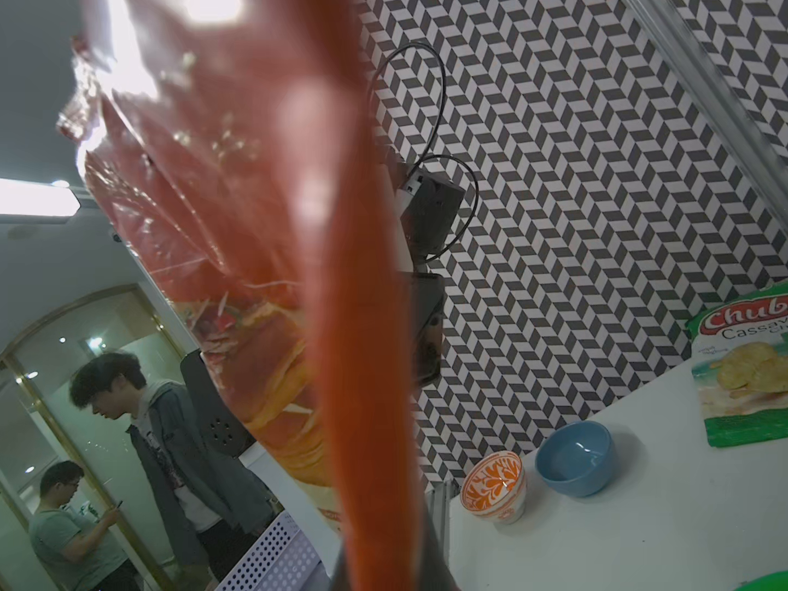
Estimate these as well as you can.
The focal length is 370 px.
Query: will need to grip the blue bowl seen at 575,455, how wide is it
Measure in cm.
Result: It's about 11.6 cm across.
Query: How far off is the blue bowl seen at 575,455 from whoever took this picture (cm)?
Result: Somewhere near 55.4 cm.
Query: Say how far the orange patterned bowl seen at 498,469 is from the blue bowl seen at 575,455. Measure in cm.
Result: It's about 11.5 cm.
